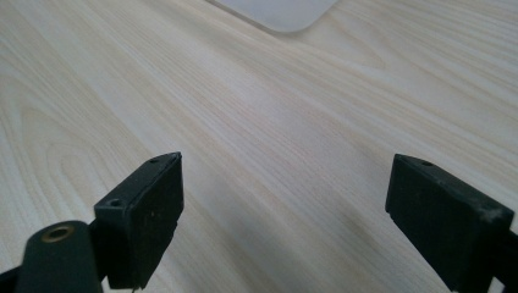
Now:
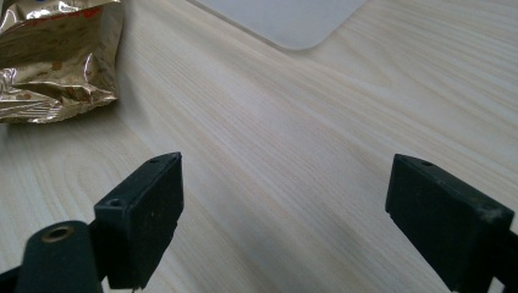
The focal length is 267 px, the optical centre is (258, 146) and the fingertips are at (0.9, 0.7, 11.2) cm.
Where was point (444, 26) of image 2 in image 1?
[439, 6]
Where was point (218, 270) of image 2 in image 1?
[211, 265]
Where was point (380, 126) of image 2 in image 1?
[373, 108]
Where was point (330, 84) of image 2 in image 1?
[321, 67]
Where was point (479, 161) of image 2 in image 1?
[475, 142]
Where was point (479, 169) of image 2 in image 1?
[475, 150]
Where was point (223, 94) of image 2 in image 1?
[210, 78]
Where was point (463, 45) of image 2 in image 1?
[459, 25]
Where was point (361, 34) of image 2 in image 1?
[353, 15]
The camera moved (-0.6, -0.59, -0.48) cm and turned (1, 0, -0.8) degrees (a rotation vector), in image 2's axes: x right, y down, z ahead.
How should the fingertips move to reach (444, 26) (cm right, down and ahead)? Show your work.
In image 1: (439, 6)
Lens distortion: small, but the point shifts too little to triangulate reliably
Depth ~ 18.8 cm
Right of the camera ~ 13.2 cm
Down from the camera ~ -8.6 cm
From the fingertips = (right, down, depth) - fingertips = (13.2, -8.6, 18.8) - (0.9, 0.7, 11.2) = (12.3, -9.3, 7.6) cm
Between the fingers? no
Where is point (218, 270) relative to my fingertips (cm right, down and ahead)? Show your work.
In image 1: (211, 265)
Lens distortion: small
Corrected for the turn = (211, 265) rotated by (-1, 0, 0.8) degrees = (209, 270)
Shift in x = 209 - 218 = -9 px, too small to triangulate
Depth ~ 12.0 cm
Right of the camera = (x - centre x) * depth / focal length = (218 - 258) * 12.0 / 267 = -1.8 cm
Down from the camera = (y - centre y) * depth / focal length = (270 - 146) * 12.0 / 267 = 5.6 cm
From the fingertips = (right, down, depth) - fingertips = (-1.8, 5.6, 12.0) - (0.9, 0.7, 11.2) = (-2.7, 4.9, 0.8) cm
Between the fingers? no
